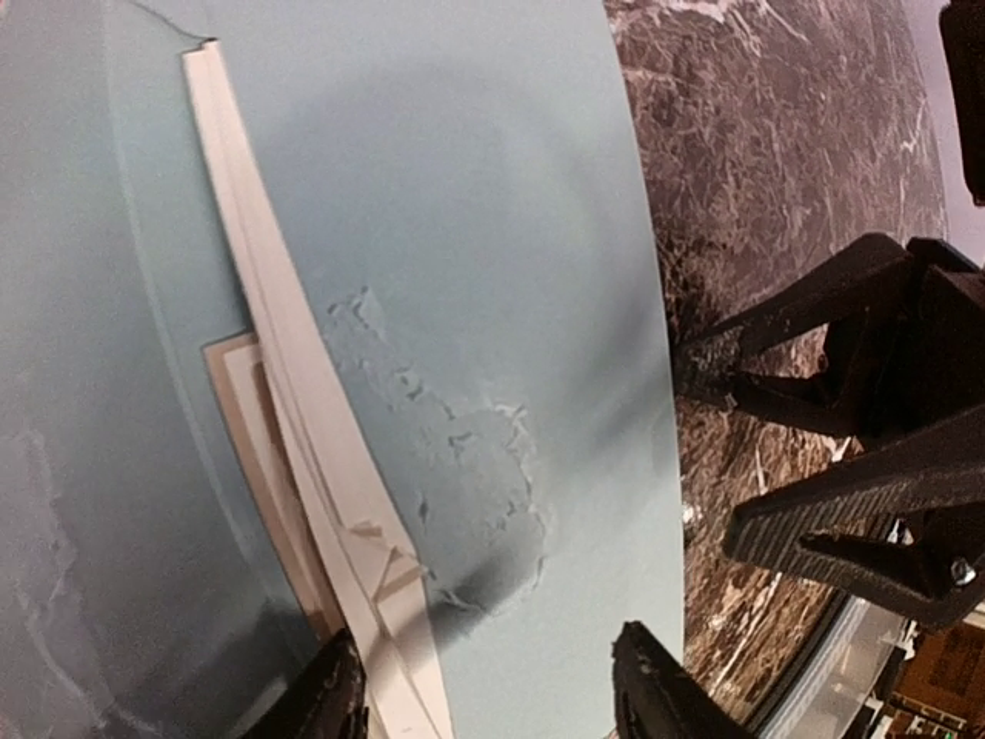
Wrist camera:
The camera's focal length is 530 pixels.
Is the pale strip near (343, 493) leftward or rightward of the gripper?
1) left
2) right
1)
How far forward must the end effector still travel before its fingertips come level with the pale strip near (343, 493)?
1.3 cm
